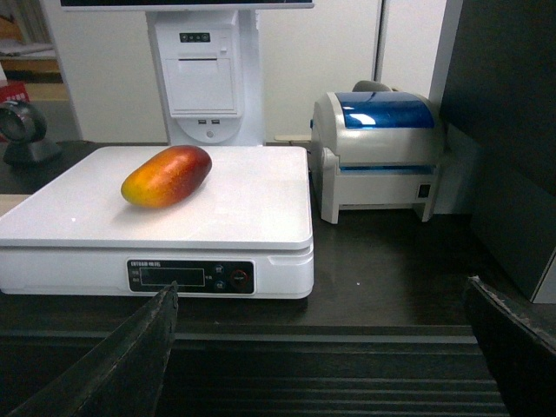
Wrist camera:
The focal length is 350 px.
For this image, is the camera closer to the surface at x=123, y=391 or not, when compared with the surface at x=307, y=374? Answer yes or no. -> Yes
Between the surface at x=217, y=261 and the surface at x=429, y=393, which is further from where the shot was taken? -> surface at x=429, y=393
In terms of depth, which comes first from the camera: the surface at x=408, y=146 or the surface at x=165, y=167? -> surface at x=165, y=167
How far off is the surface at x=524, y=261 from whoever took this picture? In cm, please. Number only. -> 40.5
